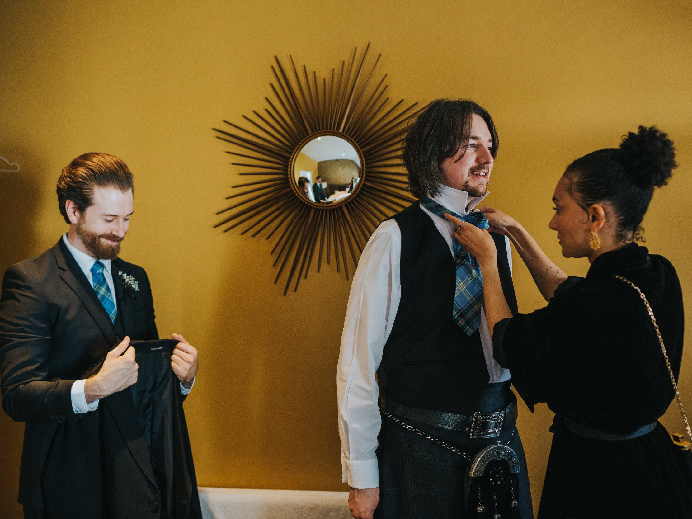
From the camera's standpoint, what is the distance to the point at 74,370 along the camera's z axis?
1380 mm

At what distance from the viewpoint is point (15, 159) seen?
6.92ft

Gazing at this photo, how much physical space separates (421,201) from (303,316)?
34.7 inches

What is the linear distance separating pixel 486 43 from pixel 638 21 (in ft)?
2.06

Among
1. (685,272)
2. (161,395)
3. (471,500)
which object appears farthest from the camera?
(685,272)

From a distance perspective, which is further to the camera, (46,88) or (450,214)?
(46,88)

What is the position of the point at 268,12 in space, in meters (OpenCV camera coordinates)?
(-0.35, -1.11, 2.00)

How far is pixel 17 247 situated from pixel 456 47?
7.34 feet

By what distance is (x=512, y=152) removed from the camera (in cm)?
194

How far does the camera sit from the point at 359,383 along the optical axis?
4.04ft

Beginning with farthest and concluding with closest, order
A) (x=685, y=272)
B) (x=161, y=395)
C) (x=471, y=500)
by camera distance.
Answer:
(x=685, y=272) > (x=161, y=395) > (x=471, y=500)

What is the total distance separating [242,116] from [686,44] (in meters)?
1.91

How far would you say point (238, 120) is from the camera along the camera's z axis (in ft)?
6.65

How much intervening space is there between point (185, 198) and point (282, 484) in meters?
1.38

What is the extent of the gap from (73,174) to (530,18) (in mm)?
1903

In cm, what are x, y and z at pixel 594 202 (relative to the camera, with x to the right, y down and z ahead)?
(64, -15, 115)

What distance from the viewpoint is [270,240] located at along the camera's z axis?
79.8 inches

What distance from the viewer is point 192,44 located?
203 cm

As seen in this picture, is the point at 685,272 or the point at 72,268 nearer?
the point at 72,268

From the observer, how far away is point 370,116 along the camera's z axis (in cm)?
197

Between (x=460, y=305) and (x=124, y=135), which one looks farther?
(x=124, y=135)

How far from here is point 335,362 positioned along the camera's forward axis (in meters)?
2.01

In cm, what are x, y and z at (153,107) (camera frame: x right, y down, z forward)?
(-89, -70, 205)
